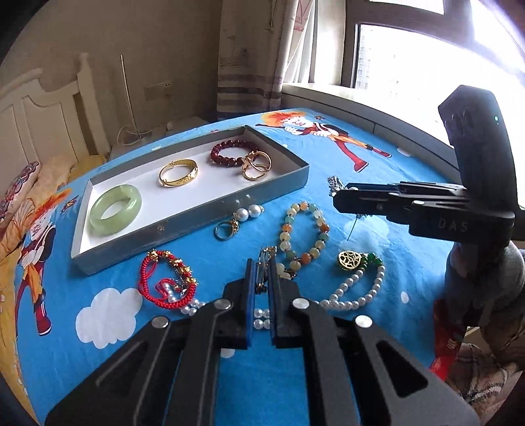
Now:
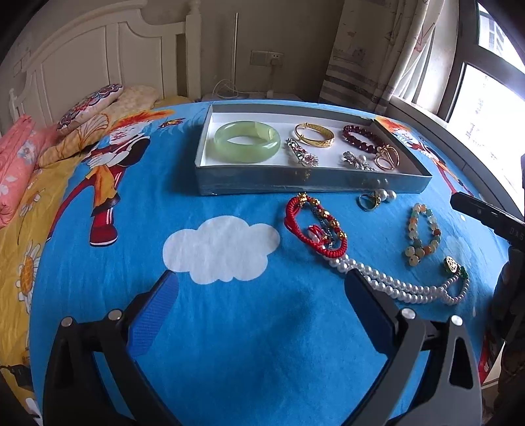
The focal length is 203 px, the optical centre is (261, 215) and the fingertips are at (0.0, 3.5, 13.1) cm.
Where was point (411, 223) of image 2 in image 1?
[283, 233]
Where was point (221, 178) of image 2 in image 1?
[96, 258]
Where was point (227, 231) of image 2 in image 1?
[107, 302]
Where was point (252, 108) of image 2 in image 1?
[125, 167]
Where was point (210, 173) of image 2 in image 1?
[85, 258]
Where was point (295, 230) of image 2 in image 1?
[144, 292]
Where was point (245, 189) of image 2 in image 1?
[116, 260]
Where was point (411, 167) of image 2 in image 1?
[287, 163]
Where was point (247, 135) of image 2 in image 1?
[119, 199]
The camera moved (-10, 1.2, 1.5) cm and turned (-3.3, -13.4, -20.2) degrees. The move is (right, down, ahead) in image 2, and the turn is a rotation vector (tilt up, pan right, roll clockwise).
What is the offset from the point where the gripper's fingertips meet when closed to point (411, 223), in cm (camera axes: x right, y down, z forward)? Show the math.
Same point in image 1: (283, 233)
Lens distortion: too large to triangulate
Depth by eye ≈ 17.1 cm
Right of the camera ≈ 15.9 cm
Down from the camera ≈ 0.9 cm
Offset = (right, down, depth) - fingertips = (15.9, 0.9, 17.1) - (0.0, 3.5, 13.1) = (15.9, -2.6, 4.0) cm
Between the fingers? no
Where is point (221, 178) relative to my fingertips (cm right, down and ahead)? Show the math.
Same point in image 1: (96, 258)
Lens distortion: too large to triangulate
Depth by eye ≈ 16.5 cm
Right of the camera = (x - centre x) · depth / focal length = (221 - 261) · 16.5 / 203 = -3.3 cm
Down from the camera = (y - centre y) · depth / focal length = (178 - 215) · 16.5 / 203 = -3.0 cm
Offset = (right, down, depth) - fingertips = (-3.3, -3.0, 16.5) - (0.0, 3.5, 13.1) = (-3.3, -6.5, 3.4) cm
Between the fingers? no
